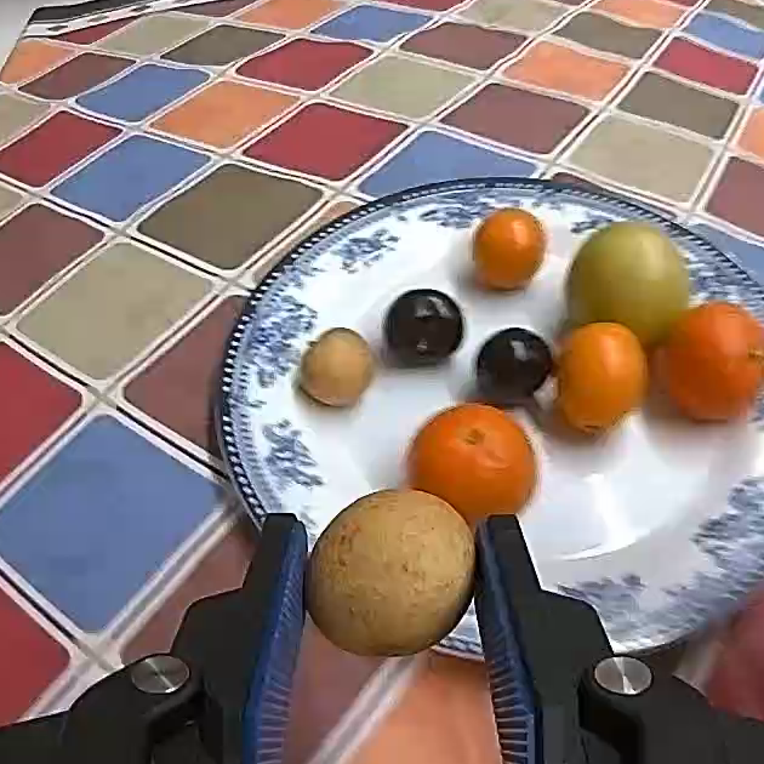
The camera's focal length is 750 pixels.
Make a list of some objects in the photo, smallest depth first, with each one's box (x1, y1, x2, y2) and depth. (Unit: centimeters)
1. orange tangerine: [407, 403, 537, 525], 20.6 cm
2. dark purple grape: [477, 327, 554, 405], 24.4 cm
3. dark purple grape: [383, 290, 464, 366], 25.8 cm

